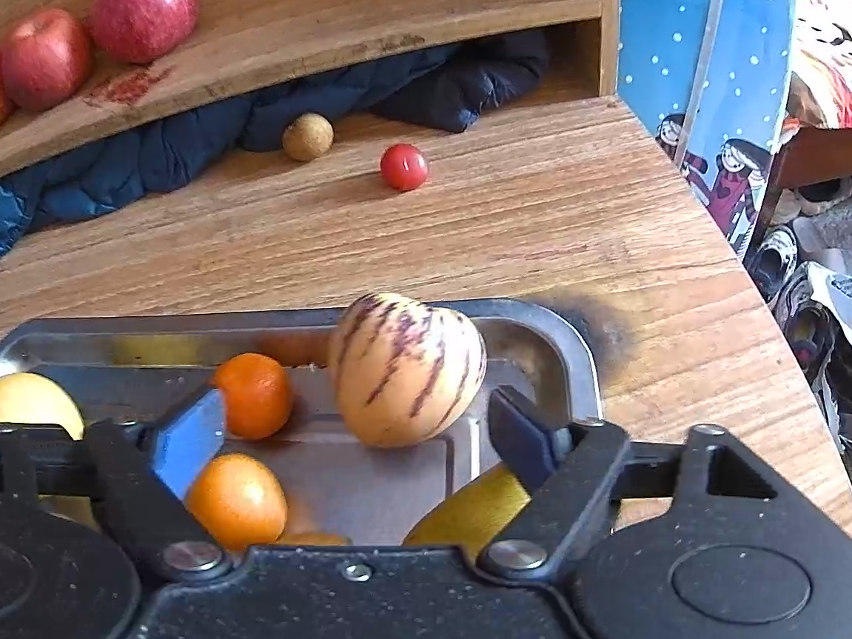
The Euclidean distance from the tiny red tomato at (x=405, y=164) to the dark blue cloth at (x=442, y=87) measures 0.06 meters.
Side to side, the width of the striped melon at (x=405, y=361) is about 0.05 meters.
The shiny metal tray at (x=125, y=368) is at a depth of 0.25 meters.
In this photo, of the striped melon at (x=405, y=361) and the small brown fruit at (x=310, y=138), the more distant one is the small brown fruit.
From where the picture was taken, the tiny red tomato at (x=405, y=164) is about 0.28 meters away.
